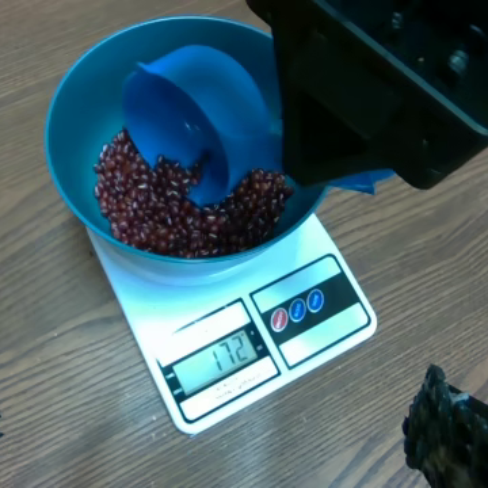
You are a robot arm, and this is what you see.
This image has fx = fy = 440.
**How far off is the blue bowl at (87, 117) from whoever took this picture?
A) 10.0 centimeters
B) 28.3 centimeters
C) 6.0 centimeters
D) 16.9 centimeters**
B

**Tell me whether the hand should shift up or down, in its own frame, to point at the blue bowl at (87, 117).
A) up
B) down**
A

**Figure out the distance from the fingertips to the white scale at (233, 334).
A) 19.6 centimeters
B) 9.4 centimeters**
A

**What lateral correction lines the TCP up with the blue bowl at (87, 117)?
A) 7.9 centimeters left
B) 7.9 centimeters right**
A

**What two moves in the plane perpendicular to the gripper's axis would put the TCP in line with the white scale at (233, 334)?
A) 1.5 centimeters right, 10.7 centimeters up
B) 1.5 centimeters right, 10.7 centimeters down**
B

